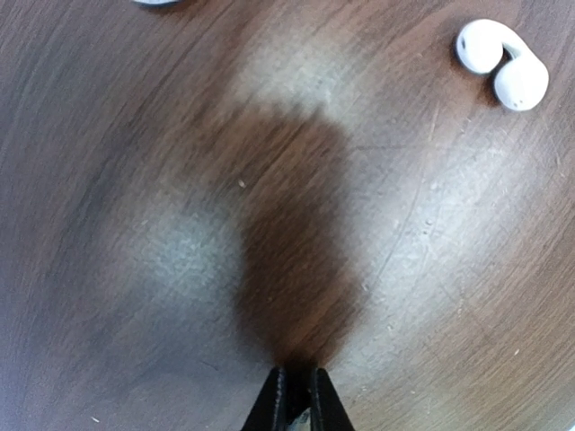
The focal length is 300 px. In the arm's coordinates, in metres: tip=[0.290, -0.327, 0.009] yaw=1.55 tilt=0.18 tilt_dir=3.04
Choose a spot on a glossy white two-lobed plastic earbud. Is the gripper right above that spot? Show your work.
Glossy white two-lobed plastic earbud: pixel (522, 83)
Where the gripper would land: (298, 377)
Error right in the image ≈ 0.059 m
Error up in the image ≈ 0.095 m
Image right, in the arm's axes = (cos(yaw), sin(yaw)) = (cos(1.55), sin(1.55)) = (0.021, 1.000)
Image up, in the arm's axes = (-sin(yaw), cos(yaw)) = (-1.000, 0.021)
Move = error right × image right + error up × image up = 0.059 × (0.021, 1.000) + 0.095 × (-1.000, 0.021) = (-0.094, 0.061) m
Goal = tip + move = (0.290, -0.327) + (-0.094, 0.061) = (0.196, -0.266) m
Distance to move = √((-0.094)² + 0.061²) = 0.112 m
Lined up (within 0.02 m)? 0.112 ≥ 0.02, so no
